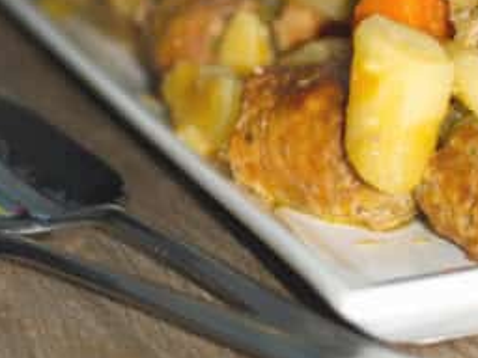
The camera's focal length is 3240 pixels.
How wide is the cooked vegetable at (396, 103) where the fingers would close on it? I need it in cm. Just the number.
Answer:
2.2
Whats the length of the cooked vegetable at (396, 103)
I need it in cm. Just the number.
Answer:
3.7
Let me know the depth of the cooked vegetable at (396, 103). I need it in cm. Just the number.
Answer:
71.7
